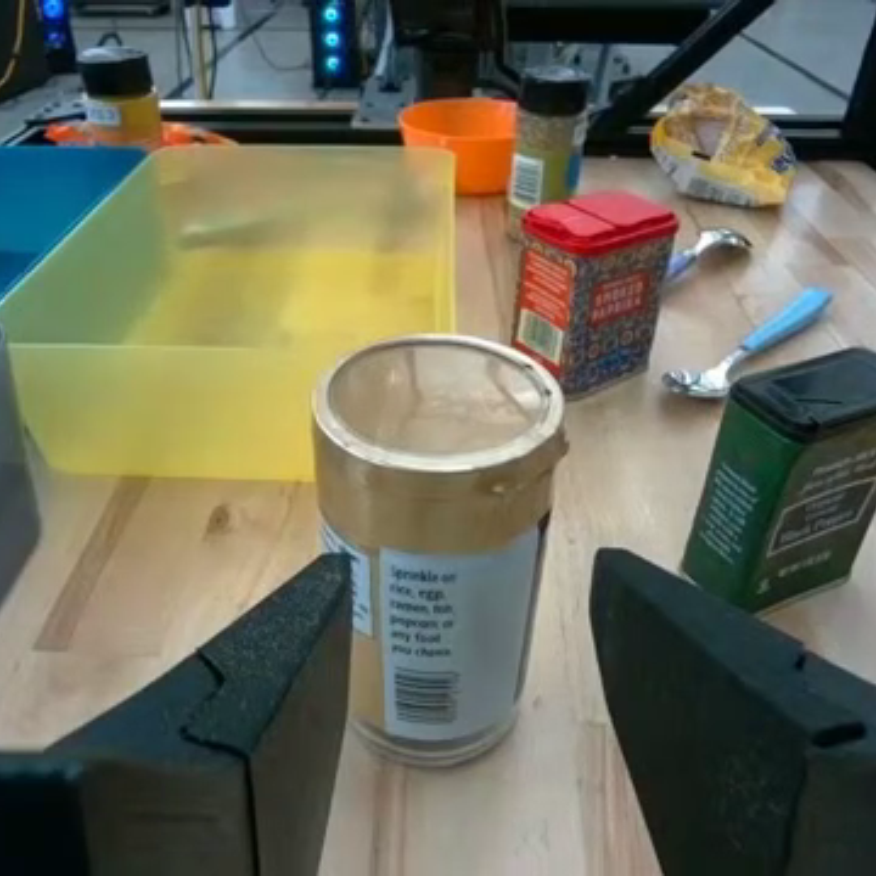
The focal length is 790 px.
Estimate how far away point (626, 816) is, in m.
0.22
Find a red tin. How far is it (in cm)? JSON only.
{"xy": [590, 293], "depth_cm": 35.1}
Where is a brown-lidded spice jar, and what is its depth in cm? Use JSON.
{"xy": [441, 548], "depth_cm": 17.4}
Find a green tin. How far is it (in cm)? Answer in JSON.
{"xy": [801, 475], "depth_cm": 23.7}
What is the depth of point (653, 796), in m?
0.09
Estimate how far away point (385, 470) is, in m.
0.17
